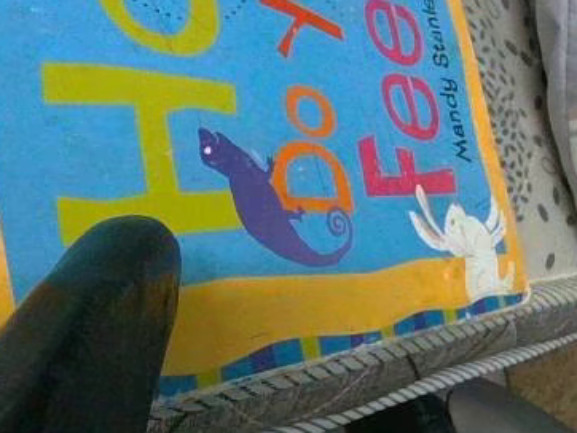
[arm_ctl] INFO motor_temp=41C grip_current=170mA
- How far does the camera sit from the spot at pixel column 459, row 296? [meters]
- 0.193 metres, roughly.
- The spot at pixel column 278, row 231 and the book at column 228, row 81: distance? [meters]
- Just about 0.037 metres.
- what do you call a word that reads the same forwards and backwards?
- It's called a palindrome.
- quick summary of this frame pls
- A colorful children's book with a purple chameleon and a white rabbit on its cover lies on a spotted, corded-edge surface, with a dark gripper finger at the lower left.
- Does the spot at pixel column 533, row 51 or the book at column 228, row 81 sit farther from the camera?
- The spot at pixel column 533, row 51.
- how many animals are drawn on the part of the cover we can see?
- two
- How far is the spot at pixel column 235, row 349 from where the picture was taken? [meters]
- Close to 0.139 metres.
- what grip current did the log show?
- 170 mA
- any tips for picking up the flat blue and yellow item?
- grip it by an edge, don't bend it
